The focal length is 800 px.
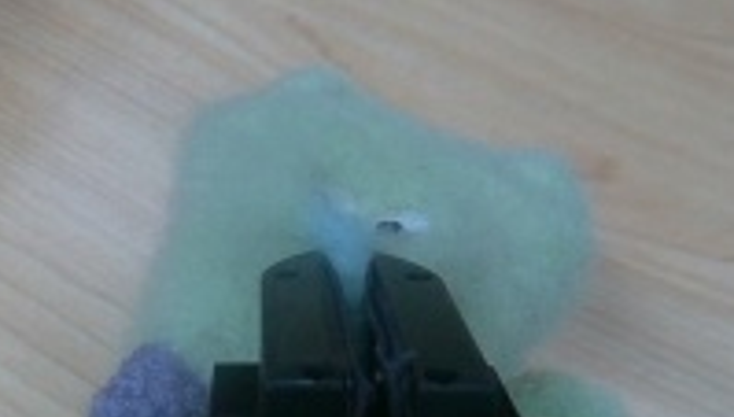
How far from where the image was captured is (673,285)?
20.4 centimetres

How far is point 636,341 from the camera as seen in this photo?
196 mm

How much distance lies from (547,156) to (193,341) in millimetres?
104

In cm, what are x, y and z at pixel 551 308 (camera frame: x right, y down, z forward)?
(4.3, 2.4, 19.6)

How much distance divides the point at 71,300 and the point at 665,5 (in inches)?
7.31

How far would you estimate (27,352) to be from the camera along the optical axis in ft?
0.584

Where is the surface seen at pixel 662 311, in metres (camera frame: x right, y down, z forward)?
(0.070, 0.025, 0.200)

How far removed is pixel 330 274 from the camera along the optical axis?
0.105 metres

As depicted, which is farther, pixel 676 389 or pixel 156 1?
pixel 156 1

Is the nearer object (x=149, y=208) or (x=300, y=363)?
(x=300, y=363)

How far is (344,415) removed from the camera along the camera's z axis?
0.079m

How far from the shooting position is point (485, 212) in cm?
20.2

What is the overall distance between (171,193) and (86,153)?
0.086ft

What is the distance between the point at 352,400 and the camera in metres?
0.081

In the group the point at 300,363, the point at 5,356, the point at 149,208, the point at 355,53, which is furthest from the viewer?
the point at 355,53

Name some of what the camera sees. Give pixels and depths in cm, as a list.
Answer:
- fabric [370, 193]: 20.0 cm

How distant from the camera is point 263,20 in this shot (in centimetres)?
23.3

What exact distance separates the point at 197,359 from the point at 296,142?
6.3 centimetres
